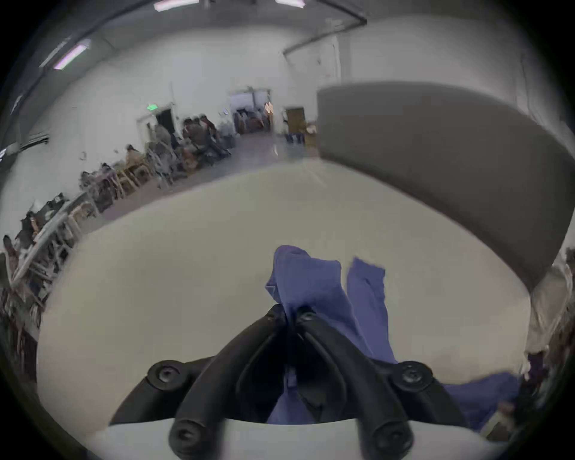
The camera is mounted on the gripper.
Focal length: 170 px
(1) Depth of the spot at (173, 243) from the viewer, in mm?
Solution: 527 millimetres
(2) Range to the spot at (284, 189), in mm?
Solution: 783 millimetres
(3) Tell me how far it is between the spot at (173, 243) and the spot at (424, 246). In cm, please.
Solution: 84 centimetres
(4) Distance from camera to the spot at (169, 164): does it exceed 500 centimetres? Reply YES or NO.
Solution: NO
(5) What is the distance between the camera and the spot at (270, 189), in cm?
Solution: 80 centimetres
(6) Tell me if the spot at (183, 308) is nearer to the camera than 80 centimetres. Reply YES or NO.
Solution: YES
